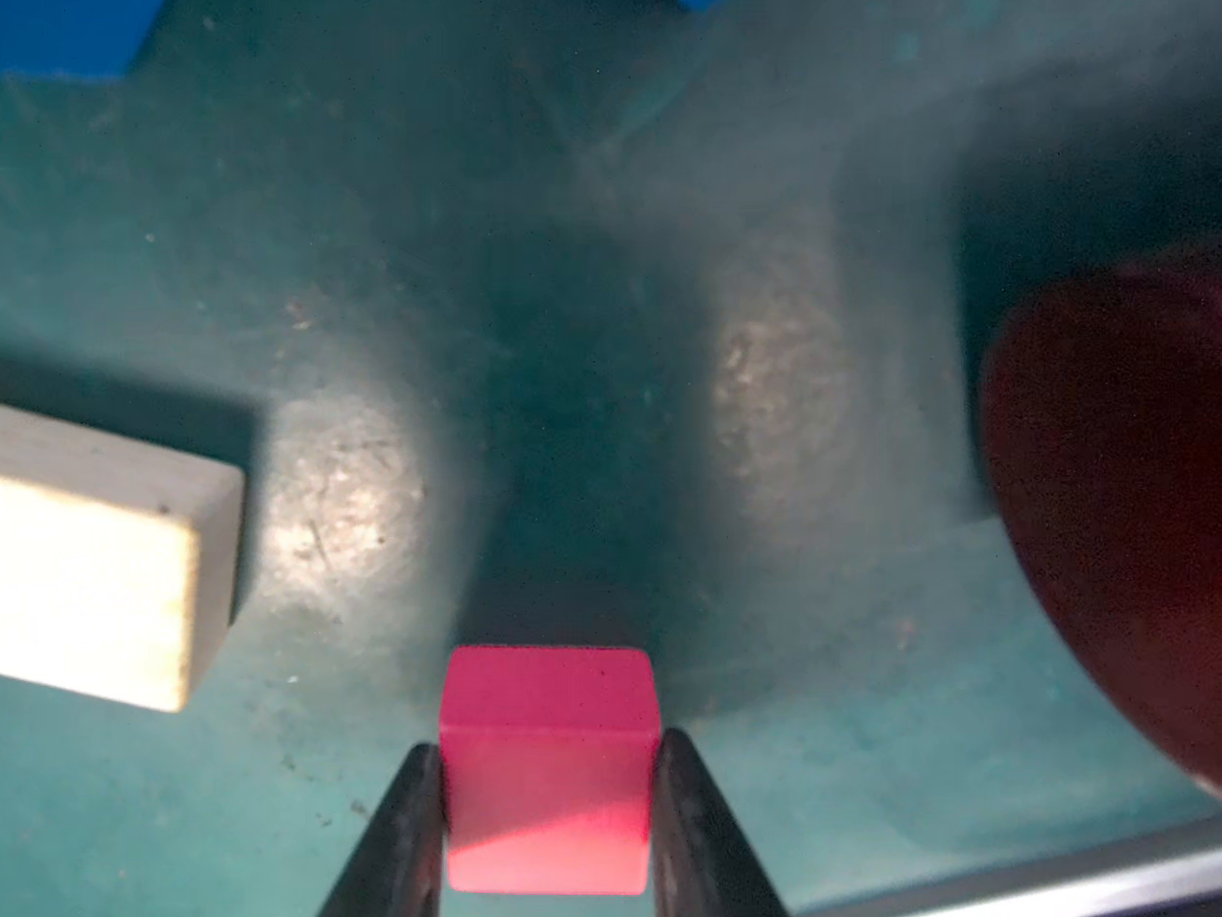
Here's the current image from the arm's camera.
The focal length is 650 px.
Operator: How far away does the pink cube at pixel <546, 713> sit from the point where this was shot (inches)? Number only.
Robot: 3.5
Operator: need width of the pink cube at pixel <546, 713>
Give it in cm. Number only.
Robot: 2.8
